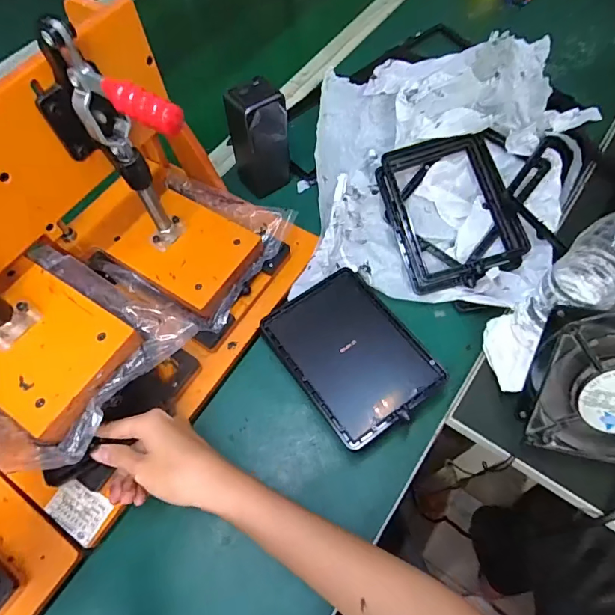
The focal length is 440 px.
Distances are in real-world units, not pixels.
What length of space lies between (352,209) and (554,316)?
0.248m

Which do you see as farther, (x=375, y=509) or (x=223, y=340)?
(x=223, y=340)

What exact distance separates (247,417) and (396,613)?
21.2cm

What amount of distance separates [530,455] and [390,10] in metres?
0.741

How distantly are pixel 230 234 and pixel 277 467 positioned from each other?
0.242 meters

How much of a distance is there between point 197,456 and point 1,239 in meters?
0.232

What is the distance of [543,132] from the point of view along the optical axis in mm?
502

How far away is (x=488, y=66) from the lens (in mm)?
471

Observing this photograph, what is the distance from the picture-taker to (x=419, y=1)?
75.2 cm

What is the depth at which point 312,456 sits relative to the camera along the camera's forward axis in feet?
1.376

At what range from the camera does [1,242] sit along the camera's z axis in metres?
0.349

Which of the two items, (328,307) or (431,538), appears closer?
(328,307)

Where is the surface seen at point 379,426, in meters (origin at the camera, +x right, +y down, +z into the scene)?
(0.066, 0.108, 0.397)

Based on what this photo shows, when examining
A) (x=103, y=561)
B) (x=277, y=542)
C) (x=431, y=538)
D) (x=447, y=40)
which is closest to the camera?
(x=277, y=542)

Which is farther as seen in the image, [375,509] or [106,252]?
[106,252]

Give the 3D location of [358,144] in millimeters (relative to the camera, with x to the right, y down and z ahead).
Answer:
(67, -212, 568)

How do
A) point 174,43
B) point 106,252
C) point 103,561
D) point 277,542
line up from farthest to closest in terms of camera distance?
point 174,43 → point 106,252 → point 103,561 → point 277,542

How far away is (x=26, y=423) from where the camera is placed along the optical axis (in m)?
0.319

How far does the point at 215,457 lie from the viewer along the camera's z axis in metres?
0.344

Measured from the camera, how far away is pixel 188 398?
0.426 metres

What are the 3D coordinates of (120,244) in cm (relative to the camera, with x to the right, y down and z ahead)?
(-20.3, -6.8, 47.2)

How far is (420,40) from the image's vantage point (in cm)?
69.5

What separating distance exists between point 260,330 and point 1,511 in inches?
11.17
